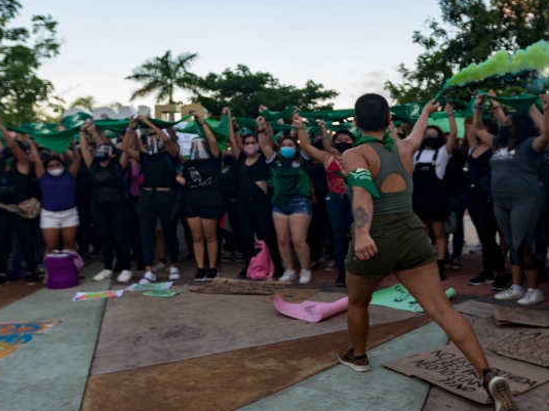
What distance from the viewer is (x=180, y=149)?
340 inches

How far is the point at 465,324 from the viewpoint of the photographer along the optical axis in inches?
143

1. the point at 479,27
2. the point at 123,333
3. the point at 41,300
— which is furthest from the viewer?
the point at 479,27

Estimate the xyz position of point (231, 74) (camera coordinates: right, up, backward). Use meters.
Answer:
(-2.69, 8.62, -40.32)

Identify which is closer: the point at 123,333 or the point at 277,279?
the point at 123,333

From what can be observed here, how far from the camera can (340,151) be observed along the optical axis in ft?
25.0

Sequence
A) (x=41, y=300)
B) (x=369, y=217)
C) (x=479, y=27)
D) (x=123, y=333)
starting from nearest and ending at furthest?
(x=369, y=217), (x=123, y=333), (x=41, y=300), (x=479, y=27)

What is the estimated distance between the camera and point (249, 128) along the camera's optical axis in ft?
28.0

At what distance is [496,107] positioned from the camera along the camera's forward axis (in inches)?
246

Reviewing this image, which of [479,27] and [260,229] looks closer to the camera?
[260,229]

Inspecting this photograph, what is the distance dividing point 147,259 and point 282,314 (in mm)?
2748

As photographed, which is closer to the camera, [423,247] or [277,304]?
[423,247]

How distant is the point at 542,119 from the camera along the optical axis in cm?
554

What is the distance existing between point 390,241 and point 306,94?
37.7 m

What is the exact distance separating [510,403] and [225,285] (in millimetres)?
4375

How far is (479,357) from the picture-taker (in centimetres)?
356

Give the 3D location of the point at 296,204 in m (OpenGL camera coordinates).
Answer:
(0.29, 0.02, -7.67)

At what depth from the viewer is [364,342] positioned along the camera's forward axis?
431 centimetres

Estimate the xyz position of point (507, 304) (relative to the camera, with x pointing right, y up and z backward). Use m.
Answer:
(2.32, -0.99, -5.89)

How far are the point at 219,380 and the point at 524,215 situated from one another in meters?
3.30

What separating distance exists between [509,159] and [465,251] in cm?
404

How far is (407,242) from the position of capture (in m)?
3.78

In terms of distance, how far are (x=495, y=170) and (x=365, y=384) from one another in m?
2.94
